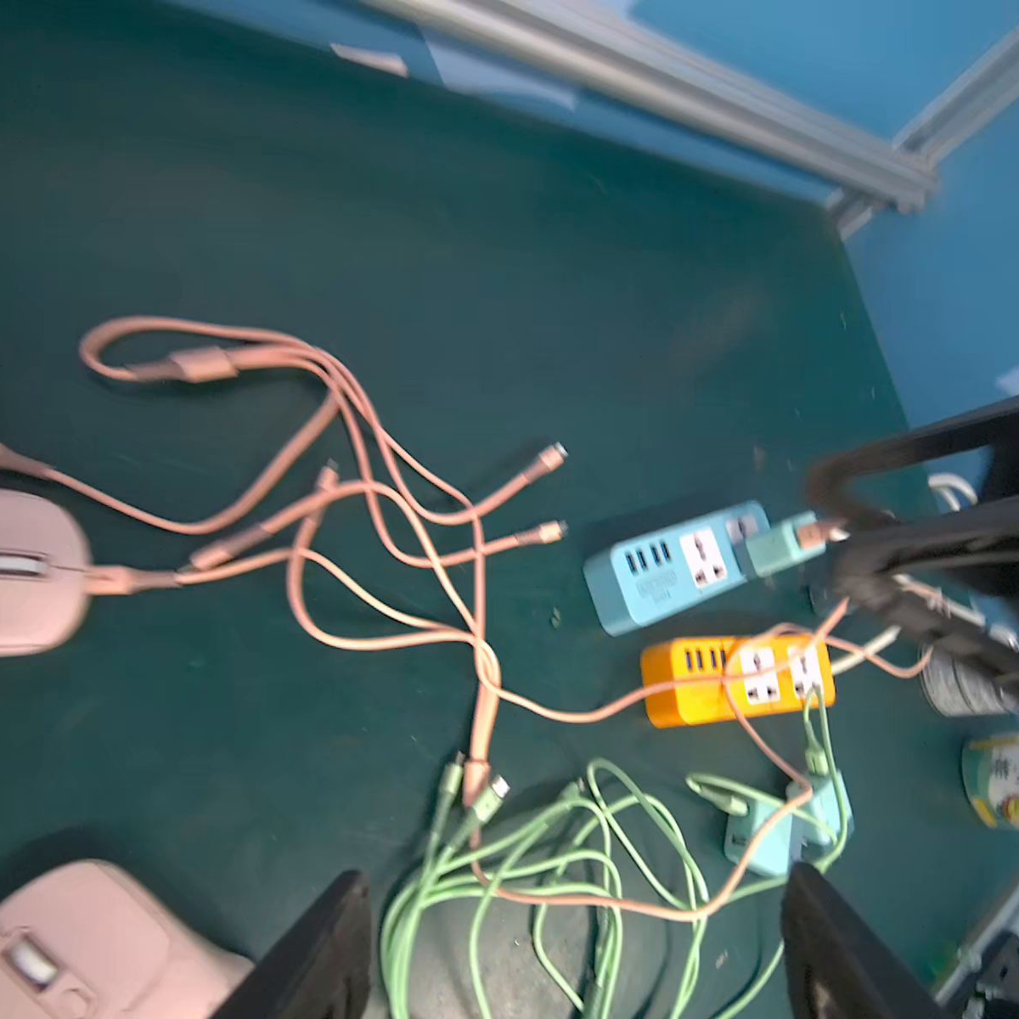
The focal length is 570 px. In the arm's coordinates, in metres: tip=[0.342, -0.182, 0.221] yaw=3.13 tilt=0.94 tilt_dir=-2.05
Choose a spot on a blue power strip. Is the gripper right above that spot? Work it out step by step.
Blue power strip: pixel (664, 569)
Going straight down, the gripper lands at: (339, 804)
Gap right in the picture ≈ 0.174 m
Gap up in the picture ≈ 0.125 m
Picture right, in the arm's axes = (cos(yaw), sin(yaw)) = (cos(3.13), sin(3.13)) = (-1.000, 0.012)
Picture up, in the arm's axes = (-sin(yaw), cos(yaw)) = (-0.012, -1.000)
Move = gap right · picture right + gap up · picture up = 0.174 · (-1.000, 0.012) + 0.125 · (-0.012, -1.000) = (-0.175, -0.123) m
New position = tip + move = (0.342, -0.182) + (-0.175, -0.123) = (0.167, -0.305) m
Distance to move = √((-0.175)² + (-0.123)²) = 0.214 m
Lined up (within 0.02 m)? 0.214 ≥ 0.02, so no
